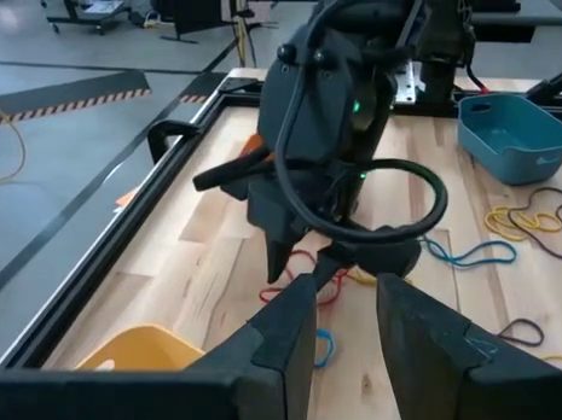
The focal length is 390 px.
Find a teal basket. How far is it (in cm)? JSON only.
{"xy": [503, 122], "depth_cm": 59.6}
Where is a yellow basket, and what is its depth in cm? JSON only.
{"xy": [145, 349], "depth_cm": 30.0}
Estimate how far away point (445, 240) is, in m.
0.44
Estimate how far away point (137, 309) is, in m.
0.38
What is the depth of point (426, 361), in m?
0.07
